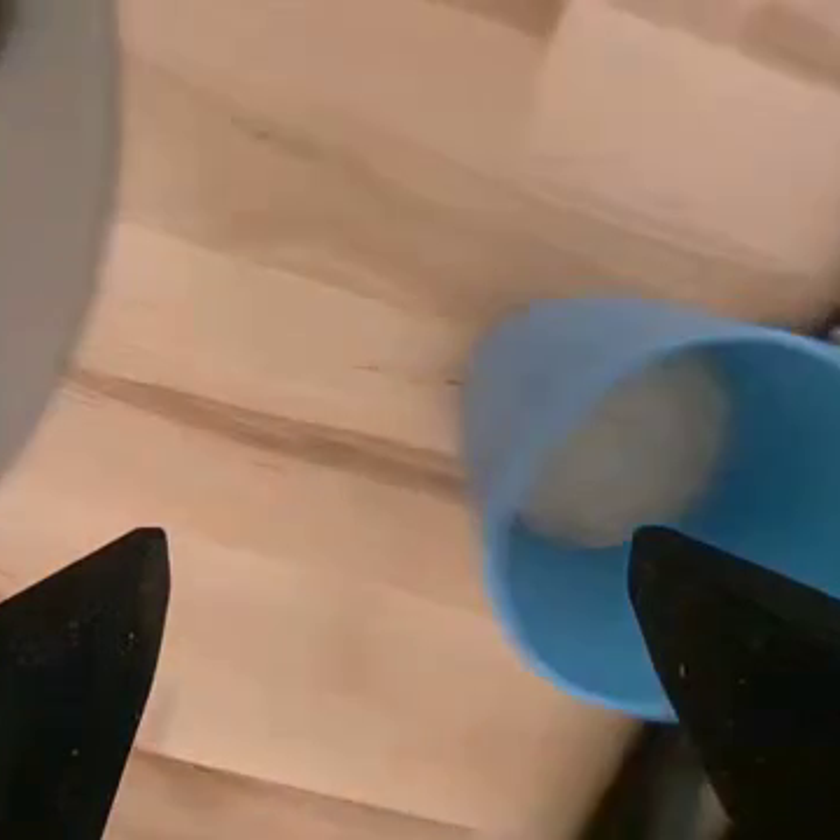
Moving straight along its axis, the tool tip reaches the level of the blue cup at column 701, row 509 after 11.9 centimeters.
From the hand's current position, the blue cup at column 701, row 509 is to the right.
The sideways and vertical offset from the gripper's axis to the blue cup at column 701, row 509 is 10.3 centimeters to the right and 5.3 centimeters down.
